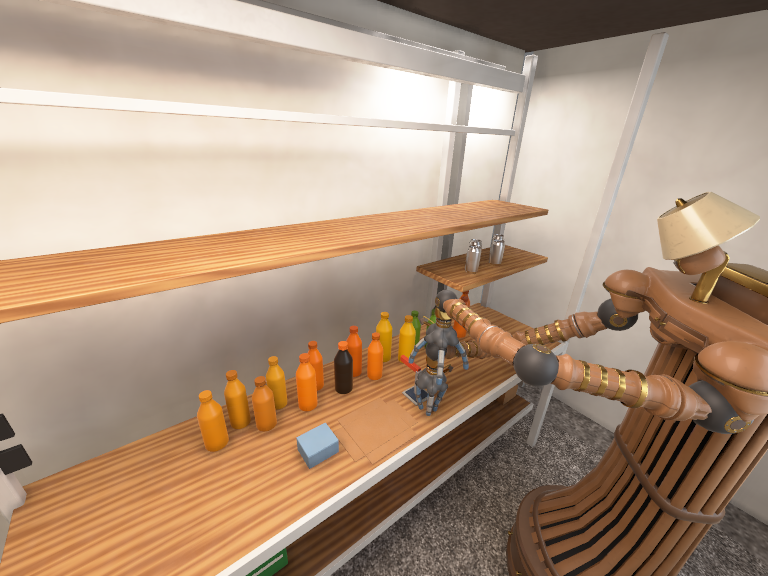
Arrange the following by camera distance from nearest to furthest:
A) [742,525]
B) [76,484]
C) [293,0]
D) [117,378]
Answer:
[76,484] < [293,0] < [117,378] < [742,525]

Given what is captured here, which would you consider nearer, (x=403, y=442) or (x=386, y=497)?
(x=403, y=442)

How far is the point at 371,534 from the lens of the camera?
139.5 centimetres

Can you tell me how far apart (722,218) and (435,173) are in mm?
1422

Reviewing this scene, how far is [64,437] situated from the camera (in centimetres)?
130.2

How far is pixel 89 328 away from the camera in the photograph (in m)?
1.226

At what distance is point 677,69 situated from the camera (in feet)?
5.649

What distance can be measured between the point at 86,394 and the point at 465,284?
1.633 metres

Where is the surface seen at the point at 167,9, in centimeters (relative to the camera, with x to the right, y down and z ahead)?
(-55.2, -71.1, 82.9)

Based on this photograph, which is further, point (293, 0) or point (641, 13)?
point (641, 13)

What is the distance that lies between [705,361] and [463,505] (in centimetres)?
158.7

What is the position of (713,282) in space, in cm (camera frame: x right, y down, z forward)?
(92.6, -1.5, 91.2)

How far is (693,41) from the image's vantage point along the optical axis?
1.654 meters

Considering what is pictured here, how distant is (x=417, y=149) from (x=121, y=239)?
1.479 meters

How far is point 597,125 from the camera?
2.058 m

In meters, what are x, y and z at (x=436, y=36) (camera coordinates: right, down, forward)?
(0.273, -1.309, 1.690)

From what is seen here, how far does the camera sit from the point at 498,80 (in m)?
1.631

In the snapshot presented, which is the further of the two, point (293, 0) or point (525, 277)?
point (525, 277)

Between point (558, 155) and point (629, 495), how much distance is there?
203.1cm

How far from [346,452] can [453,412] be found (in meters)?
0.487

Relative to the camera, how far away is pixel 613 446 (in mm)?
1371

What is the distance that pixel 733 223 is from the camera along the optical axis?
31.94 inches

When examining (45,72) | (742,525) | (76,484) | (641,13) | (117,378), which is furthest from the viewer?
(742,525)
